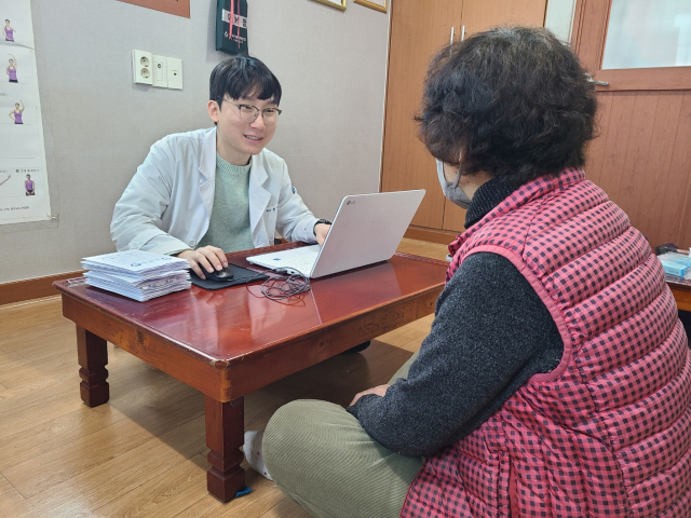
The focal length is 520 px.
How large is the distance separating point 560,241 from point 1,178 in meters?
2.25

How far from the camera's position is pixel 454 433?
2.37ft

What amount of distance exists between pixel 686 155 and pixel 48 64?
130 inches

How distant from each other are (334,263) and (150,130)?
5.25 ft

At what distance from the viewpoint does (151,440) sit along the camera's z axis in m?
1.30

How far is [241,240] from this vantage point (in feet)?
6.34

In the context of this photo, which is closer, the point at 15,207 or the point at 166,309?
the point at 166,309

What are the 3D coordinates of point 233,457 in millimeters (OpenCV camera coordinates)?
(-234, 416, 1087)

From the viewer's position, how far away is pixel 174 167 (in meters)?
1.75

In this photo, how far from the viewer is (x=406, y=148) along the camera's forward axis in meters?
4.03

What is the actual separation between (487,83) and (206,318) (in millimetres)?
737

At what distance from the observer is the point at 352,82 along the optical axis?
3.69 meters

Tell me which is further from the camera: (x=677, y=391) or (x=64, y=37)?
(x=64, y=37)

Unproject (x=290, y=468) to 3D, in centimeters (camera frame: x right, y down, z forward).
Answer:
(-9, 36, 89)

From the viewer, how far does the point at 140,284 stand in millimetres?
1190

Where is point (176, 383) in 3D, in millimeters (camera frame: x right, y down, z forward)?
(-523, 386, 1604)

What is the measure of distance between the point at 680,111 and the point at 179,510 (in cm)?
321

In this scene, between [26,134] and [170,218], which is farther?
[26,134]

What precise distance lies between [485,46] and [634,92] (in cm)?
286

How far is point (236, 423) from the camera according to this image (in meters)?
1.06

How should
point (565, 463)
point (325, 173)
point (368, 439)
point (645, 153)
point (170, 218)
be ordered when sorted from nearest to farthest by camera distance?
point (565, 463) → point (368, 439) → point (170, 218) → point (645, 153) → point (325, 173)

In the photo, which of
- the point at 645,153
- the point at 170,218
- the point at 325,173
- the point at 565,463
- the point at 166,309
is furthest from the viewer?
the point at 325,173

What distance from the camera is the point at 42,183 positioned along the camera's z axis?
7.36 feet
